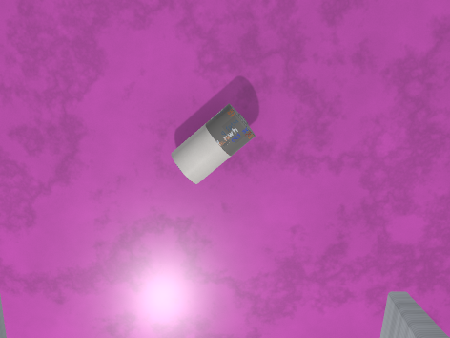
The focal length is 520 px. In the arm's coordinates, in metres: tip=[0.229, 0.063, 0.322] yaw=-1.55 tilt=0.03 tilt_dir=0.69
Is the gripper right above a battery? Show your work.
Battery: at (213, 144)
Spot straight below the gripper: (204, 117)
Offset right in the image ≈ 0.008 m
Offset up in the image ≈ -0.015 m
Image right, in the arm's axes = (cos(yaw), sin(yaw)) = (cos(-1.55), sin(-1.55)) = (0.021, -1.000)
Image up, in the arm's axes = (-sin(yaw), cos(yaw)) = (1.000, 0.021)
Move = offset right × image right + offset up × image up = 0.008 × (0.021, -1.000) + (-0.015) × (1.000, 0.021) = (-0.015, -0.008) m
Target = tip + move = (0.229, 0.063) + (-0.015, -0.008) = (0.214, 0.055) m
Distance to move = √((-0.015)² + (-0.008)²) = 0.017 m
Lined up (within 0.02 m)? 0.017 < 0.02, so yes
